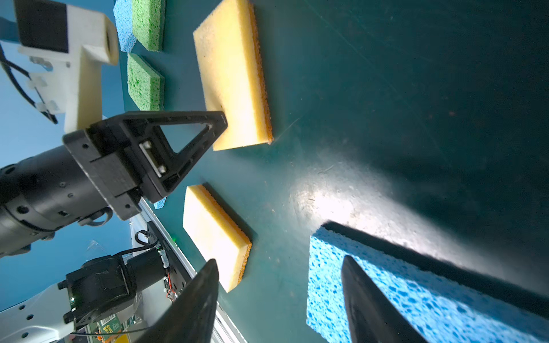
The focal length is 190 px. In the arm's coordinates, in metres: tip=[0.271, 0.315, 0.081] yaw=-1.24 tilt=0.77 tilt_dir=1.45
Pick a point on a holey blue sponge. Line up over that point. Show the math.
Holey blue sponge: pixel (452, 313)
Spot straight below the gripper: (334, 217)
Gap right in the picture ~ 0.068 m
Gap up in the picture ~ -0.020 m
Picture right, in the arm's axes = (cos(yaw), sin(yaw)) = (cos(-1.24), sin(-1.24)) = (0.325, -0.946)
Picture up, in the arm's axes = (-sin(yaw), cos(yaw)) = (0.946, 0.325)
Move = gap right * picture right + gap up * picture up = 0.068 * (0.325, -0.946) + (-0.020) * (0.946, 0.325) = (0.003, -0.071) m
Target = tip + move = (0.271, 0.315) + (0.003, -0.071) = (0.274, 0.244) m
Length of the move = sqrt(0.003**2 + (-0.071)**2) = 0.071 m
Lined up to begin with (within 0.02 m)? 0.071 >= 0.02, so no
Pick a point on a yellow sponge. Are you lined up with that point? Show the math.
Yellow sponge: pixel (226, 35)
Spot straight below the gripper: (334, 217)
Gap right in the picture ~ -0.091 m
Gap up in the picture ~ 0.136 m
Picture right, in the arm's axes = (cos(yaw), sin(yaw)) = (cos(-1.24), sin(-1.24)) = (0.325, -0.946)
Picture up, in the arm's axes = (-sin(yaw), cos(yaw)) = (0.946, 0.325)
Move = gap right * picture right + gap up * picture up = -0.091 * (0.325, -0.946) + 0.136 * (0.946, 0.325) = (0.099, 0.130) m
Target = tip + move = (0.271, 0.315) + (0.099, 0.130) = (0.370, 0.445) m
Length of the move = sqrt(0.099**2 + 0.130**2) = 0.163 m
Lined up (within 0.02 m)? 0.163 >= 0.02, so no
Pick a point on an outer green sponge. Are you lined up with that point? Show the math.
Outer green sponge: pixel (145, 81)
Spot straight below the gripper: (334, 217)
Gap right in the picture ~ -0.302 m
Gap up in the picture ~ 0.128 m
Picture right, in the arm's axes = (cos(yaw), sin(yaw)) = (cos(-1.24), sin(-1.24)) = (0.325, -0.946)
Picture up, in the arm's axes = (-sin(yaw), cos(yaw)) = (0.946, 0.325)
Move = gap right * picture right + gap up * picture up = -0.302 * (0.325, -0.946) + 0.128 * (0.946, 0.325) = (0.023, 0.327) m
Target = tip + move = (0.271, 0.315) + (0.023, 0.327) = (0.294, 0.642) m
Length of the move = sqrt(0.023**2 + 0.327**2) = 0.328 m
Lined up (within 0.02 m)? 0.328 >= 0.02, so no
